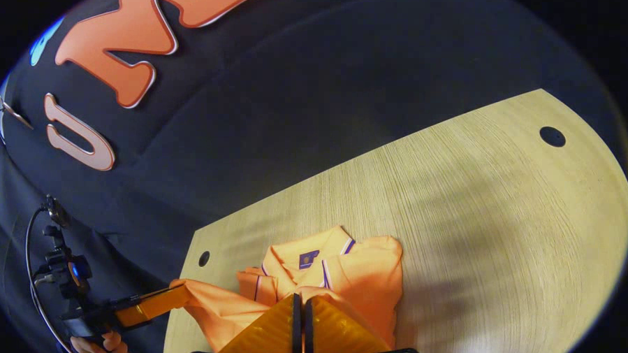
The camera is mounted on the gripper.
**Pick the farther one: the shirt at 365,275 or the collar at 307,258.**
the collar

**Pick the farther one: the spot at 381,153 or the spot at 376,267.**
the spot at 381,153

**Pick the farther one: the spot at 376,98 or the spot at 169,64.**
the spot at 376,98

**What's the depth to the spot at 469,268, in cm? Round it.**
19 cm

**distance from the collar at 307,258 to the shirt at 365,275, in cm? Round it.**
11 cm

